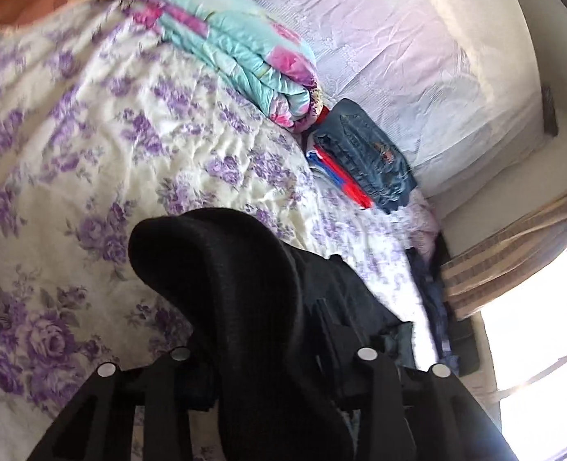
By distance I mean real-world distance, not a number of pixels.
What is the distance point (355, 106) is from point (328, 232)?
1.027ft

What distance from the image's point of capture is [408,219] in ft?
3.207

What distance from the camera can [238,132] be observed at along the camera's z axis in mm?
316

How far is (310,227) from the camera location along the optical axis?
32.7 centimetres

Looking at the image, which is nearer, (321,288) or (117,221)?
(117,221)

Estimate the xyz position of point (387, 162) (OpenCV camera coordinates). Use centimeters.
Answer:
(20.7, -13.8, 46.3)

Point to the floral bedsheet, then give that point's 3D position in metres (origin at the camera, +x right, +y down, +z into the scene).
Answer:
(71, 160), at (-0.145, -0.052, 0.123)

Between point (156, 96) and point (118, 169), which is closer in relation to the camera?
point (118, 169)

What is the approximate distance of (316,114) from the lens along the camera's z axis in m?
0.431

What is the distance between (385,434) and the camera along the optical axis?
4.3cm

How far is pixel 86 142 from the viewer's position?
138mm

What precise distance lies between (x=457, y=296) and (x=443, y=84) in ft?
3.048

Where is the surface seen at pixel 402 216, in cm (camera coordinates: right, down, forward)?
(48.5, -6.1, 94.7)

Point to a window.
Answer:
(542, 364)

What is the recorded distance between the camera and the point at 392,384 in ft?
0.197

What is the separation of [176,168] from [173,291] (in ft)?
0.430

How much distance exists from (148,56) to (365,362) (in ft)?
1.236

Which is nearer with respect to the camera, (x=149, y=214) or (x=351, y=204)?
(x=149, y=214)

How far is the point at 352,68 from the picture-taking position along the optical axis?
2.292 feet
